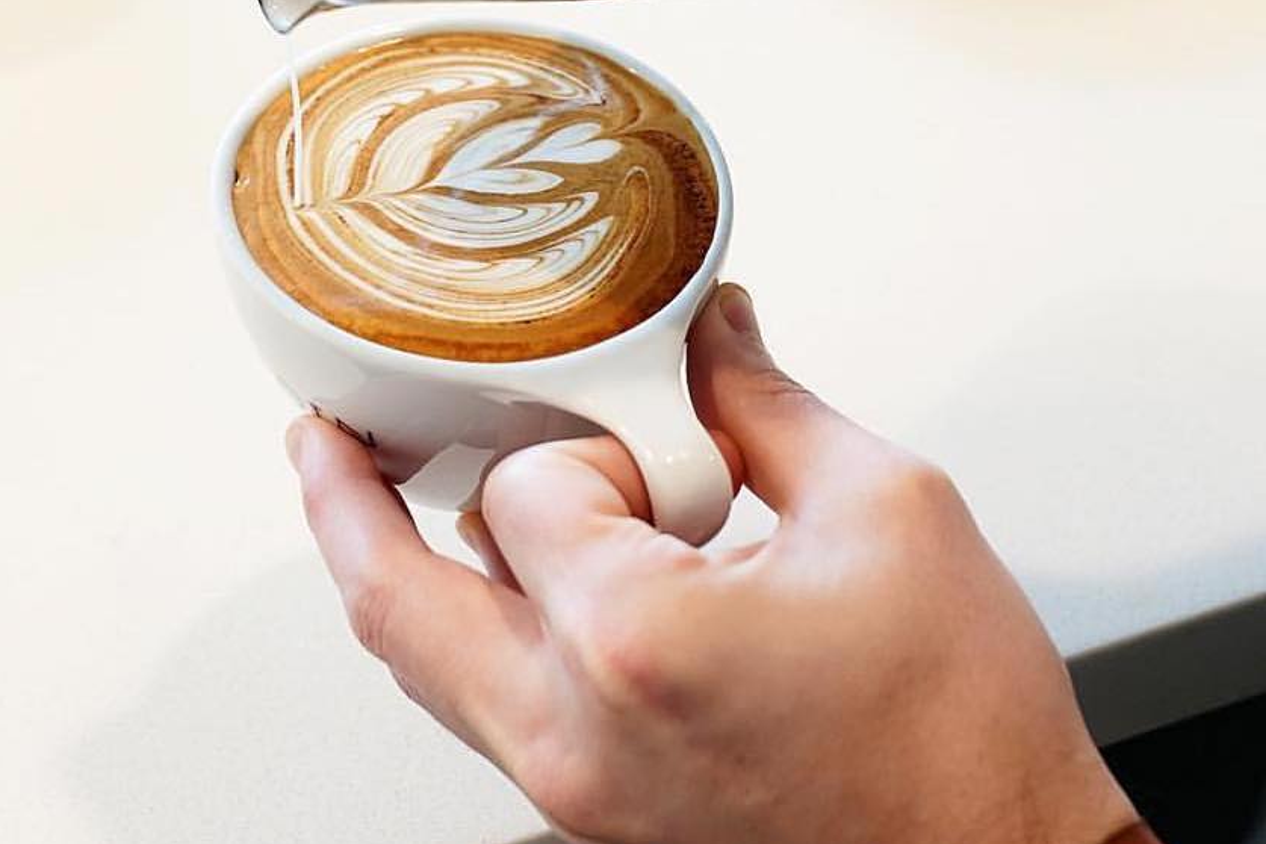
As far as I can tell, the white ceramic cup is 61.6 cm from the camera.
The surface at (168, 232) is at a depth of 78.3 cm.
The surface at (564, 132) has a depth from the camera of 69.4 cm.
The estimated depth of the surface at (501, 93) from the camera is 70.7 cm.
Relative to the camera, the surface at (1153, 451) sits at a depth of 72.6 cm.
